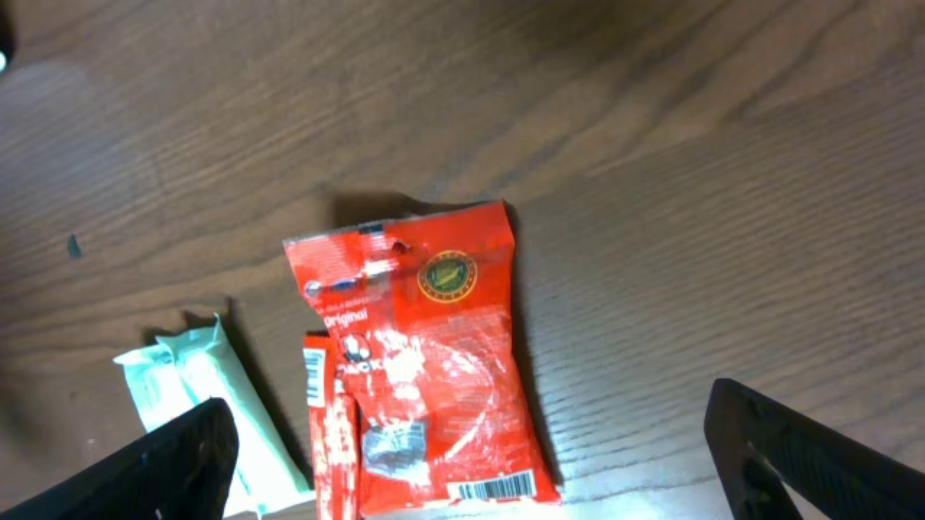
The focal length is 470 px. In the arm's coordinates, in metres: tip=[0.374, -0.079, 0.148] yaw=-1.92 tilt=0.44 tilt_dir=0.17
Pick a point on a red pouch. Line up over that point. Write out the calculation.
Red pouch: at (333, 405)
Where the gripper would land: (527, 309)
Gap right in the picture ~ -0.109 m
Gap up in the picture ~ -0.060 m
Picture right, in the arm's axes = (cos(yaw), sin(yaw)) = (cos(-1.92), sin(-1.92)) = (-0.342, -0.940)
Picture up, in the arm's axes = (-sin(yaw), cos(yaw)) = (0.940, -0.342)
Move = gap right * picture right + gap up * picture up = -0.109 * (-0.342, -0.940) + (-0.060) * (0.940, -0.342) = (-0.019, 0.123) m
Goal = tip + move = (0.374, -0.079) + (-0.019, 0.123) = (0.355, 0.044) m
Length of the move = sqrt((-0.019)**2 + 0.123**2) = 0.124 m
Lined up before the move (within 0.02 m)? 0.124 >= 0.02, so no
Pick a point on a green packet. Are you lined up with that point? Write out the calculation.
Green packet: at (184, 370)
Where the gripper would land: (527, 309)
Gap right in the picture ~ -0.197 m
Gap up in the picture ~ -0.042 m
Picture right, in the arm's axes = (cos(yaw), sin(yaw)) = (cos(-1.92), sin(-1.92)) = (-0.342, -0.940)
Picture up, in the arm's axes = (-sin(yaw), cos(yaw)) = (0.940, -0.342)
Move = gap right * picture right + gap up * picture up = -0.197 * (-0.342, -0.940) + (-0.042) * (0.940, -0.342) = (0.028, 0.200) m
Goal = tip + move = (0.374, -0.079) + (0.028, 0.200) = (0.402, 0.121) m
Length of the move = sqrt(0.028**2 + 0.200**2) = 0.202 m
Lined up (within 0.02 m)? 0.202 >= 0.02, so no
